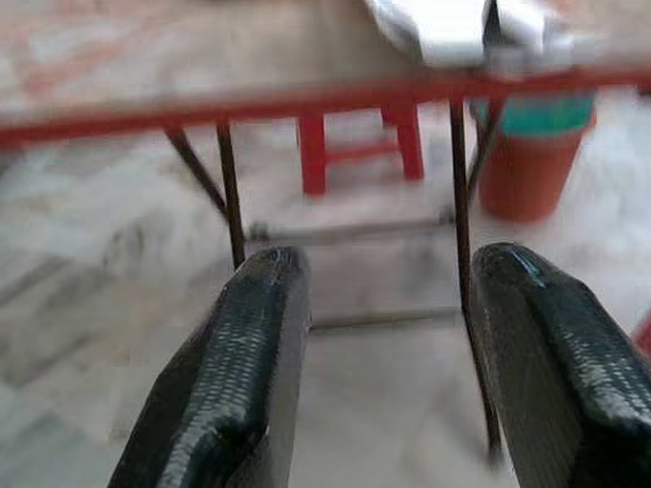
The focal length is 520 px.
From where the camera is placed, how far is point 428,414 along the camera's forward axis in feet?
3.040

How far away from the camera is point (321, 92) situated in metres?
0.266

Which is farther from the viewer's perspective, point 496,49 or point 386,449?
point 386,449

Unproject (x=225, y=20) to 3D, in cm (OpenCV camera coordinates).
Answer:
(-7.2, -16.0, 36.5)

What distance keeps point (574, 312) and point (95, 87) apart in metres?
0.303

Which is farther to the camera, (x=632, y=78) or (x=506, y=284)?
(x=632, y=78)

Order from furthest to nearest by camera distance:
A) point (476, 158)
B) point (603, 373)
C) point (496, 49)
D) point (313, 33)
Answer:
point (476, 158) → point (313, 33) → point (496, 49) → point (603, 373)

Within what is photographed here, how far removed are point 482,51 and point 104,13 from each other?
32.0cm

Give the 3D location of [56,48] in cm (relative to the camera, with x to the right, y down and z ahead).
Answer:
(-18.6, -13.5, 35.7)

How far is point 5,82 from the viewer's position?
31.8 centimetres

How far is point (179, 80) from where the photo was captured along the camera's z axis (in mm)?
296

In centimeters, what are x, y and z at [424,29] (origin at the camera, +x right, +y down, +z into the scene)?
(4.5, -9.8, 22.7)

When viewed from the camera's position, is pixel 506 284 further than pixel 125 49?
No

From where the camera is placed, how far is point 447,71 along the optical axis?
244 millimetres

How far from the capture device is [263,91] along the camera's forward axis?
274 millimetres

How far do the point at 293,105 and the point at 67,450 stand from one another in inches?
37.10

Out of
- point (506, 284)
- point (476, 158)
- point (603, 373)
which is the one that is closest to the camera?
point (603, 373)

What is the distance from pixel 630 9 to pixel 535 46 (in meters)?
0.123

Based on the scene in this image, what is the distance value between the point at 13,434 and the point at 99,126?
3.161 feet

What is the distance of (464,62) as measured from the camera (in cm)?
23.0

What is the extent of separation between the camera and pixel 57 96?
0.296 m

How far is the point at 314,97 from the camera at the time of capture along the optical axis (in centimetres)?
26.6

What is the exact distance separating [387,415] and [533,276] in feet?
2.999
